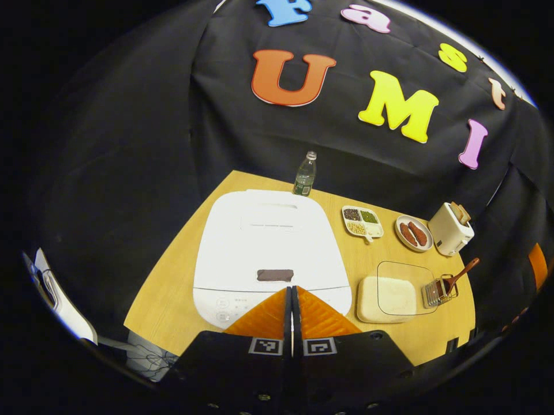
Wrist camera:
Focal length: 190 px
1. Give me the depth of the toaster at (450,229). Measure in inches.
18.1 in
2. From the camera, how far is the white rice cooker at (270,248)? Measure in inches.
10.0 in
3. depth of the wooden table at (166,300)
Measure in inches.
11.9 in
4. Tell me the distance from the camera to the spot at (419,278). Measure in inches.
13.8 in
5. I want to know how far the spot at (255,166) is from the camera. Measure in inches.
30.9 in
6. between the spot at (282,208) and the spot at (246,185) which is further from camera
the spot at (246,185)
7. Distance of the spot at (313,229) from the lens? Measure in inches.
11.5 in
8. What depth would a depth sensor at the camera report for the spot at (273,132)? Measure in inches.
26.7 in
